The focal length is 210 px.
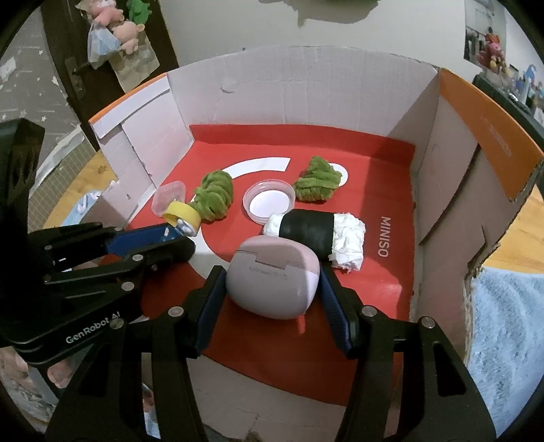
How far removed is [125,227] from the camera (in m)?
0.183

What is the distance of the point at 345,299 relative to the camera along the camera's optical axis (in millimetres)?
84

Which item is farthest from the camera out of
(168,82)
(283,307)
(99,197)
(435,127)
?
(168,82)

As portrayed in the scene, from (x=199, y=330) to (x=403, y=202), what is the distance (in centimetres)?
16.7

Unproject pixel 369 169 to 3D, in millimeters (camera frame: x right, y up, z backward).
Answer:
(90, 47, -174)

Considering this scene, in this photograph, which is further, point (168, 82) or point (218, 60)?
point (168, 82)

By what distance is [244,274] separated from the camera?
0.106 metres

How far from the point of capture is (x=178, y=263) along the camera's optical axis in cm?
14.7

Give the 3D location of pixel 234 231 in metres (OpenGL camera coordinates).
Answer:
(-0.029, -0.008, -0.161)

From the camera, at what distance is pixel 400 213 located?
142mm

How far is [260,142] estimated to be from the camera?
0.220 m

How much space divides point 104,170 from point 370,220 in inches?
17.46

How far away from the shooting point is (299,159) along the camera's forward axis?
0.654 feet

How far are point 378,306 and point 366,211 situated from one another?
0.241 ft

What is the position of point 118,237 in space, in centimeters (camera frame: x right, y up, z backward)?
(-11.0, -1.2, -12.1)

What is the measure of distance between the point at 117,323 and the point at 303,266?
0.301 ft

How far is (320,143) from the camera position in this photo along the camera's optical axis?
195 millimetres

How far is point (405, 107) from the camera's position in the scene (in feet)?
0.423

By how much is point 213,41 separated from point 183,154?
1.230 m

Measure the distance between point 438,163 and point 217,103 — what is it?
0.719ft

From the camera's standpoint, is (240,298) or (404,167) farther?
(404,167)

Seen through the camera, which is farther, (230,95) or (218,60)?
(230,95)

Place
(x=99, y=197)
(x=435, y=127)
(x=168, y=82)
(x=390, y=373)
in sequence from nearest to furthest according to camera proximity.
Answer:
(x=390, y=373) → (x=435, y=127) → (x=99, y=197) → (x=168, y=82)
